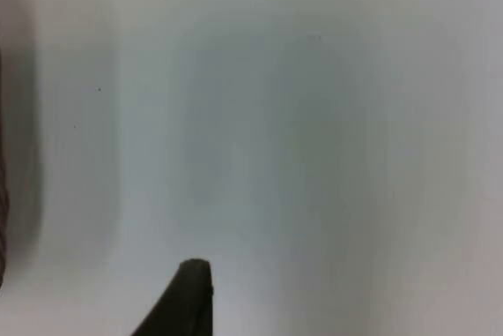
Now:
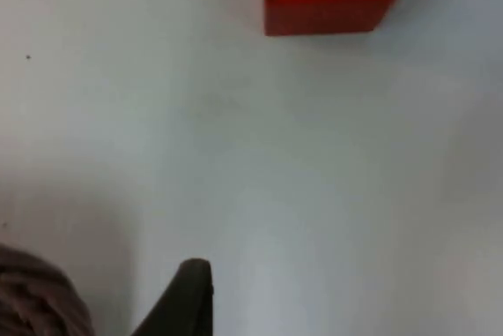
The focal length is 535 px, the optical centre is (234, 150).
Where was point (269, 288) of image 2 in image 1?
[127, 22]
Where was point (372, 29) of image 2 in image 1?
out of view
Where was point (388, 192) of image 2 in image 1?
out of view
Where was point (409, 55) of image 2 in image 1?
out of view
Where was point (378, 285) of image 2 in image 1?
[200, 5]
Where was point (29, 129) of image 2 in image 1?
out of view
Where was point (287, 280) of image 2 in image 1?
[138, 14]
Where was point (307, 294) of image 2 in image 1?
[153, 20]
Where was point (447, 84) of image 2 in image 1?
out of view
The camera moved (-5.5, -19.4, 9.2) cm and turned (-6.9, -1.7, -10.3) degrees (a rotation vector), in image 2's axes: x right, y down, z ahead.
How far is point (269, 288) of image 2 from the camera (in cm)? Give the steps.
Same point in image 1: (127, 22)
Lens distortion: small
Corrected for the turn = (127, 22) rotated by (6.9, 1.7, 10.3) degrees = (171, -64)
Parallax in y = -64 − 288 = -352 px
Pixels from centre = -64 − 150 = -214 px
Depth = (focal length × move down − pixels from centre × move ahead) / parallax = (535 × (-19.4) − (-214) × 9.2) / (-352) = (-10379 − (-1968.8)) / (-352) = -8410.2 / (-352) = 23.9 cm
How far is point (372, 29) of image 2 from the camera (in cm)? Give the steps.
Same point in image 1: out of view, so can't triangulate
Estimated depth ≈ 24.0 cm
